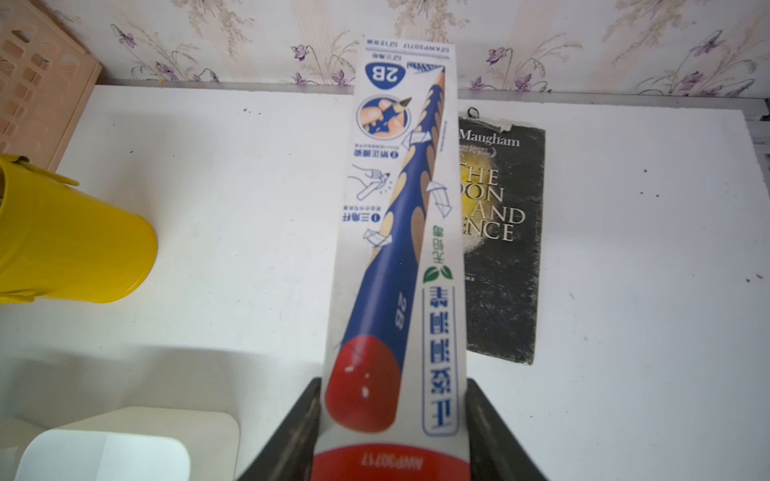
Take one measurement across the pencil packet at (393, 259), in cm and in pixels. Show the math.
Physical size ≈ 4.6 cm
Opposite edges: (335, 259), (463, 259)
Size in pixels = 463 − 335 = 128 px
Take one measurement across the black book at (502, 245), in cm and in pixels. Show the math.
Physical size ≈ 21.0 cm
Opposite edges: (502, 128), (502, 358)
Size in pixels = 358 − 128 = 230 px
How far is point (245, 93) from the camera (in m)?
0.342
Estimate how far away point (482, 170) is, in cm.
27.1
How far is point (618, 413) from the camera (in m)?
0.230
